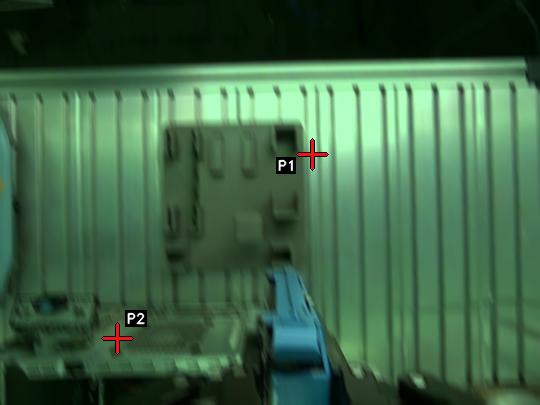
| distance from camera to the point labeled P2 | 14.8 inches. |
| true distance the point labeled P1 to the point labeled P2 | 13.8 inches. |
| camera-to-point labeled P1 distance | 19.7 inches. |
